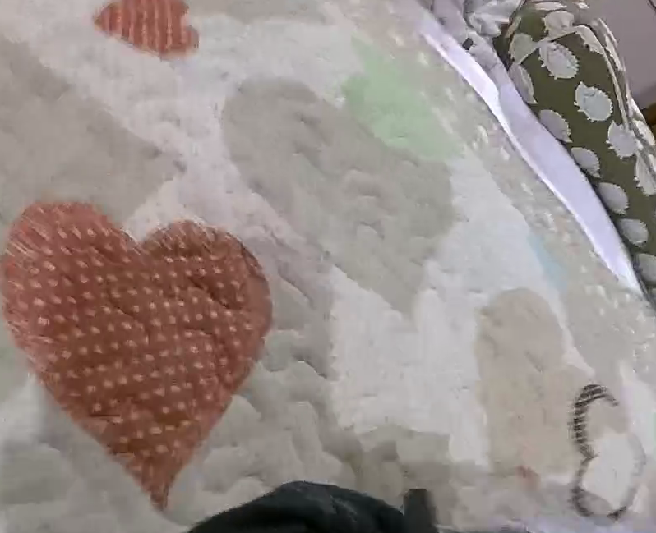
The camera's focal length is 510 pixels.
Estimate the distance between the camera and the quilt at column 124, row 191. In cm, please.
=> 16.0 centimeters
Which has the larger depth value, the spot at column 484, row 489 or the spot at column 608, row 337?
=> the spot at column 608, row 337
